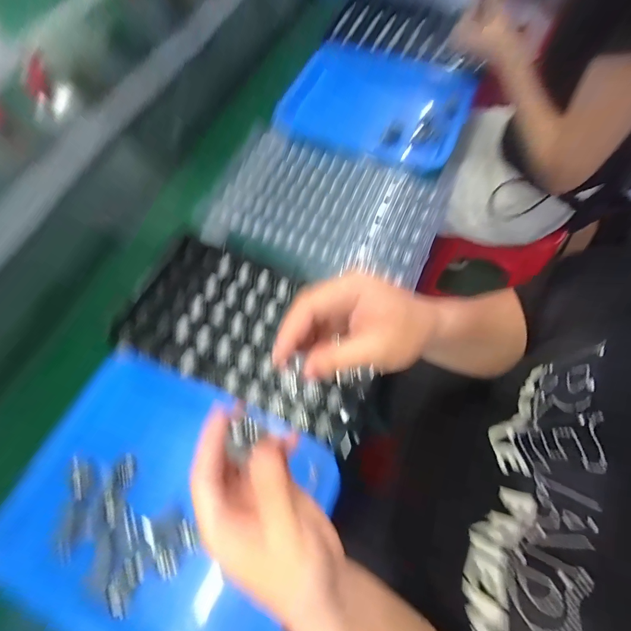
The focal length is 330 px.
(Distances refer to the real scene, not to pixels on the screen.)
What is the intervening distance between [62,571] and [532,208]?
3.156 feet

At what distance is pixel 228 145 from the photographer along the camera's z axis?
167.0 centimetres

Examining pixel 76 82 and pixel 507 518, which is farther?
pixel 76 82

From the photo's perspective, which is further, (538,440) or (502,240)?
(502,240)

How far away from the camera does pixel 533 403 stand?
0.959 feet

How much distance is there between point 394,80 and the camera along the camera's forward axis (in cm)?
79.3

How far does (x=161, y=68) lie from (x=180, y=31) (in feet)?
0.51

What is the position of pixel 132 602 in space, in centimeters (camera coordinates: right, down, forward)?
(-19.4, 30.4, 35.2)

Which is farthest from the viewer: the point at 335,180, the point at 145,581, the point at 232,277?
the point at 335,180

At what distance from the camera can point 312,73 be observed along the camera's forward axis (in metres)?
0.96

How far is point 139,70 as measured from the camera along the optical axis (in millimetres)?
1338

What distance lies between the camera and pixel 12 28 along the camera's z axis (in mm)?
1149

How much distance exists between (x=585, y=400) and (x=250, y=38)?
1.46m

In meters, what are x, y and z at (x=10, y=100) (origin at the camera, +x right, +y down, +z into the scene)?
(-0.756, -0.534, 0.822)

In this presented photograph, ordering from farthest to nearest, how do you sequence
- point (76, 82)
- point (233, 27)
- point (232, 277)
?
point (76, 82) → point (233, 27) → point (232, 277)

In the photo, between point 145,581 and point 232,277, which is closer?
point 145,581

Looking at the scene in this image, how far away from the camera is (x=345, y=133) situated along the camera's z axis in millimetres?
1212

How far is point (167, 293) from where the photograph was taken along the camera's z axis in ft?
1.60

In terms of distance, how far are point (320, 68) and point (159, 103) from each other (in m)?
0.94

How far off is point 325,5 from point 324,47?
0.23 meters

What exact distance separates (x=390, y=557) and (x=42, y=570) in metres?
0.57

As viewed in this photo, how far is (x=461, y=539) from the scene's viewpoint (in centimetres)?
64.3

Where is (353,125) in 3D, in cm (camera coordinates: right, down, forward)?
(12.9, -65.2, 113.9)
